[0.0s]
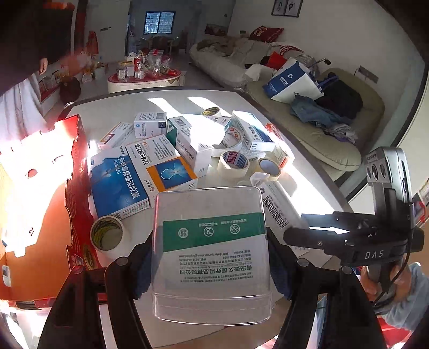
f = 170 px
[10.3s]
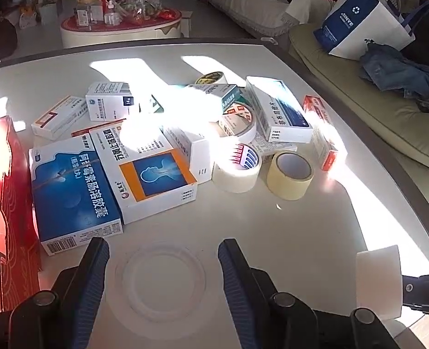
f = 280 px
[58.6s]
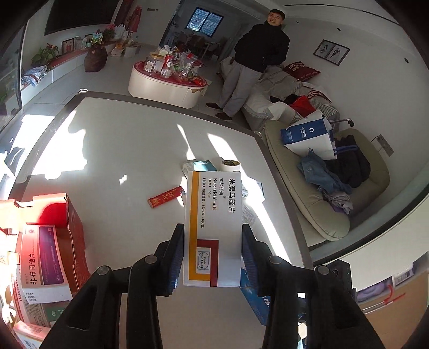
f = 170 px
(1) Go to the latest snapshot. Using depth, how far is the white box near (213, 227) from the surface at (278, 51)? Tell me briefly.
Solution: Looks like 1763 millimeters.
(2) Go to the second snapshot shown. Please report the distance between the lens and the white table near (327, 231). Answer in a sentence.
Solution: Its depth is about 268 millimeters.
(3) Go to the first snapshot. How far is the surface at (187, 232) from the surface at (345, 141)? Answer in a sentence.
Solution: They're about 984 millimeters apart.
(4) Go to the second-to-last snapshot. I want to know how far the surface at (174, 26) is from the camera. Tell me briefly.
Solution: 1391 millimeters.
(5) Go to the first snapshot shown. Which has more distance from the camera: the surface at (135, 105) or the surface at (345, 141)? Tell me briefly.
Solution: The surface at (345, 141), by depth.
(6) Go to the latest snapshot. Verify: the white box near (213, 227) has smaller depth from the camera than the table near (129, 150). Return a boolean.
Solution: True
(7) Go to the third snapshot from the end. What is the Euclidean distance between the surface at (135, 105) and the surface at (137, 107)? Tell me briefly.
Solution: roughly 18 millimeters
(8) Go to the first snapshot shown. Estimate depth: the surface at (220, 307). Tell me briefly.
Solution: 71 millimeters or so.
